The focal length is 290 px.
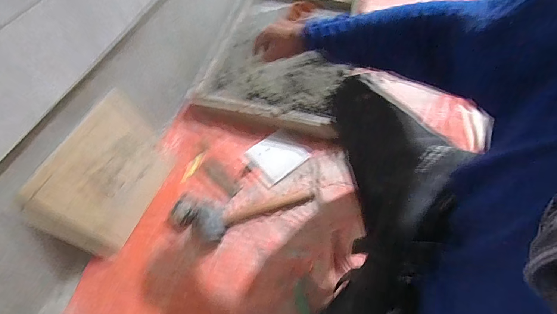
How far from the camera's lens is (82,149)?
64.7cm

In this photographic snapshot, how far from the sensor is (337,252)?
76.6 cm

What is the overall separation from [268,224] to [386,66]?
1.657 feet

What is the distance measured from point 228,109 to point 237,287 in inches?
20.83

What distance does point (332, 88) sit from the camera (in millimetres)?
1001

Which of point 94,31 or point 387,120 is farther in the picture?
point 94,31

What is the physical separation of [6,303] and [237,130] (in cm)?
68.7

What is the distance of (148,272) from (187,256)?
0.103 m

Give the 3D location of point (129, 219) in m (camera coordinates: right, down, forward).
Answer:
(-0.411, 0.172, 0.798)

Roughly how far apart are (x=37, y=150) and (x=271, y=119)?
58.7 centimetres

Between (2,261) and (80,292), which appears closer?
(2,261)

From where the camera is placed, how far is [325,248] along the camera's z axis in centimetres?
77.2

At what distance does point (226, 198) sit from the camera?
0.865 metres

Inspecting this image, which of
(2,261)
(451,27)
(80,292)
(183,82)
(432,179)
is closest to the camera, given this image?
(451,27)

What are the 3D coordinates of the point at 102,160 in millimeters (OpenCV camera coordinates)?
(-424, 9, 700)

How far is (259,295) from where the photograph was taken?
73.3 cm

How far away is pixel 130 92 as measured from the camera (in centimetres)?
76.1

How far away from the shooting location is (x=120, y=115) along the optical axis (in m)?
0.736

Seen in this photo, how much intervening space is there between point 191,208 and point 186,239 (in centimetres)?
8.3

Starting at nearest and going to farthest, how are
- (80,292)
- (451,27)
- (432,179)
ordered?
(451,27)
(432,179)
(80,292)

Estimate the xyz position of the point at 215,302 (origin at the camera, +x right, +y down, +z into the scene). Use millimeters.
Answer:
(-154, 359, 715)

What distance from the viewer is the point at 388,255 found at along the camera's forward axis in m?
0.490
